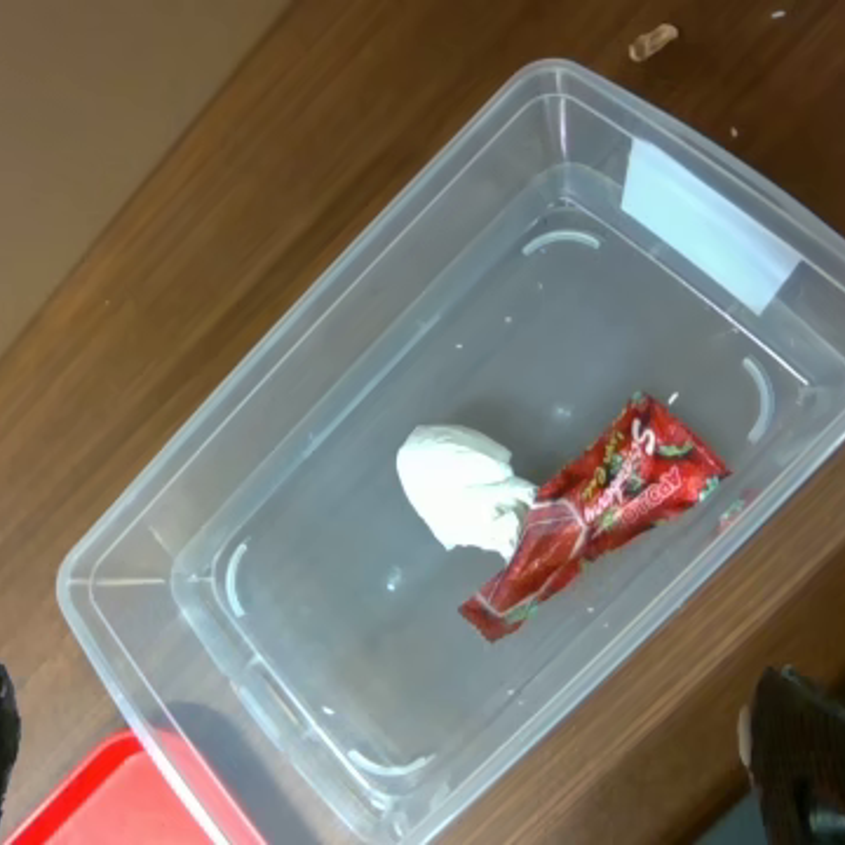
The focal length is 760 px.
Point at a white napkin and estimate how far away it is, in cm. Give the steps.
Position in the image: (456, 489)
Opposite edges: (394, 463), (521, 513)
Size in the image = √((521 − 394)² + (513 − 463)²) = 136 px
Actual size ≈ 6.3 cm
Depth = focal length × actual size / size in the image = 760 × 6.3 / 136 = 35.2 cm
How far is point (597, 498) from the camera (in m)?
0.357
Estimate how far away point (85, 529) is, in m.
0.449
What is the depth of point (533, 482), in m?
0.376
